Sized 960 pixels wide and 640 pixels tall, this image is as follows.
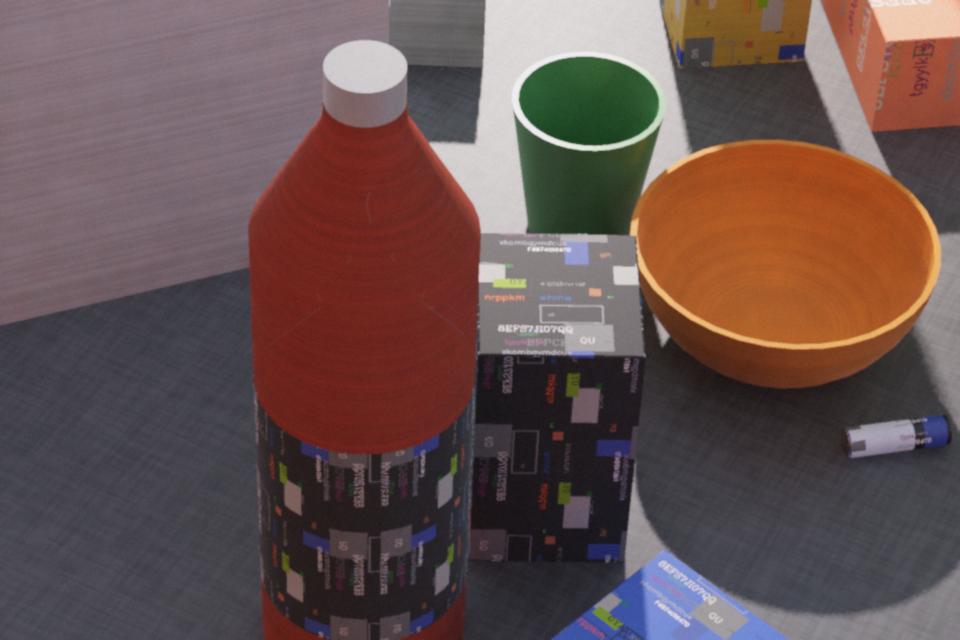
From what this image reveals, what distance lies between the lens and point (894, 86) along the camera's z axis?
55.84 inches

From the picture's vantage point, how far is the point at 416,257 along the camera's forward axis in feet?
3.261

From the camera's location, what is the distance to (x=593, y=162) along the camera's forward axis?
4.272 ft

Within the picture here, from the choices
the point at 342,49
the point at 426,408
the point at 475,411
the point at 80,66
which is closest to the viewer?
the point at 342,49

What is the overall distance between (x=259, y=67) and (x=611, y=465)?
25.8 centimetres

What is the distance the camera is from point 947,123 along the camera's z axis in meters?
1.442

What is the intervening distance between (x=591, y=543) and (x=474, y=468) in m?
0.072

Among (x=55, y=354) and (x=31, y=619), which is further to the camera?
(x=55, y=354)

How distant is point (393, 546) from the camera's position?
3.570ft

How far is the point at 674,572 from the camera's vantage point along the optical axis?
1.129 metres

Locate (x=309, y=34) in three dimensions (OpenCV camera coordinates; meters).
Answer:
(-0.079, -0.133, 1.262)

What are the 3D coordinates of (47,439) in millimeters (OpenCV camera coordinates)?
(-201, 55, 1260)

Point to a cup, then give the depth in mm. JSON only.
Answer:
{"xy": [585, 117], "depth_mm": 1368}

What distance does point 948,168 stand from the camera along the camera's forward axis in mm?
1420

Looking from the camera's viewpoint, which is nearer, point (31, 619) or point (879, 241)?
point (31, 619)

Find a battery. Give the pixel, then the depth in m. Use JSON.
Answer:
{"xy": [896, 436], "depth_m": 1.262}

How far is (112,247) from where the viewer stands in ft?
4.286

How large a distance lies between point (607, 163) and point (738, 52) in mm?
195

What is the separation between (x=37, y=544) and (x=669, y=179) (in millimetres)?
352
